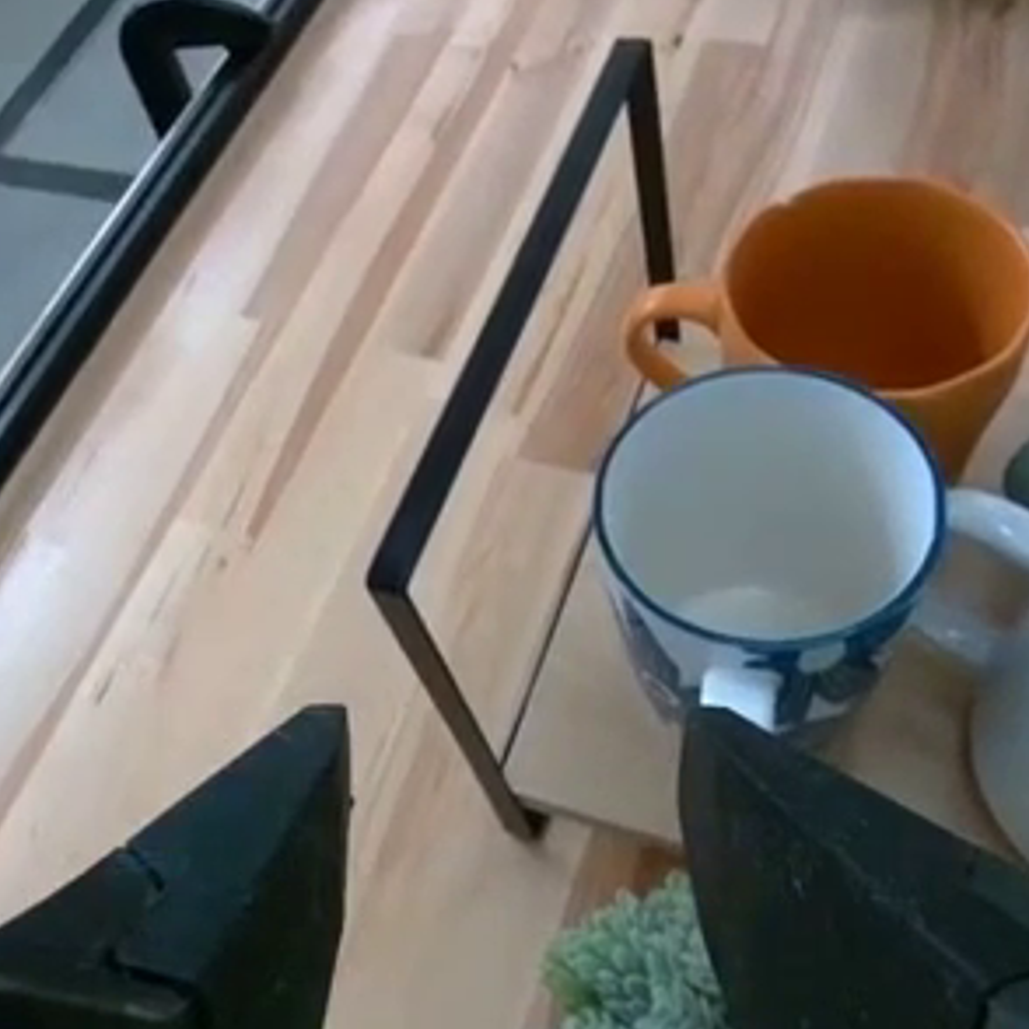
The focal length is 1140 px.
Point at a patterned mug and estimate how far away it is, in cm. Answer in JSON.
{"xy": [764, 502], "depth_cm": 30.1}
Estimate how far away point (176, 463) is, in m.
0.533
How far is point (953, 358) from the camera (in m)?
0.363
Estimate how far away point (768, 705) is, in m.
0.267
